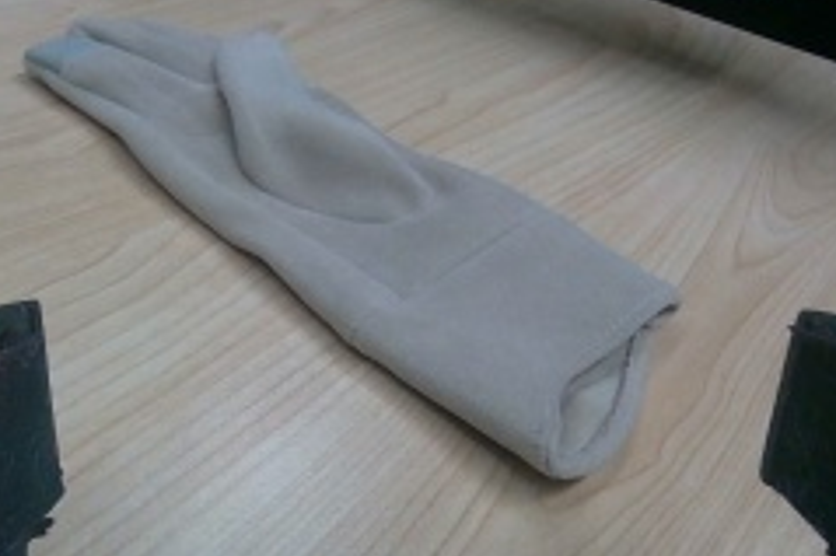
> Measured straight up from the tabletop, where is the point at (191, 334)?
0.000 m
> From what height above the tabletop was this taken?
0.128 m
